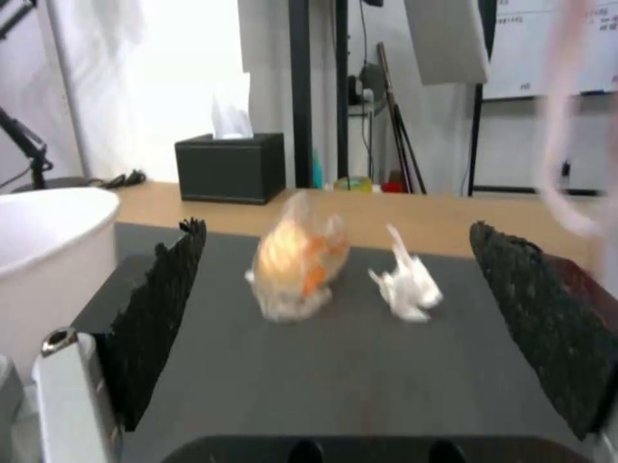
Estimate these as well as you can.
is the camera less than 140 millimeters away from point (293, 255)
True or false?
False

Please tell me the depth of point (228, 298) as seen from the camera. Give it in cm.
Around 34.0 centimeters

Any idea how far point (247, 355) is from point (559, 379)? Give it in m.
Around 0.227 meters

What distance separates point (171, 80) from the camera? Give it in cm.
Around 76.5 centimeters

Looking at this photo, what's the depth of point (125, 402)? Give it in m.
Around 0.076 meters

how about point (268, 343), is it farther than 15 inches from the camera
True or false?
False

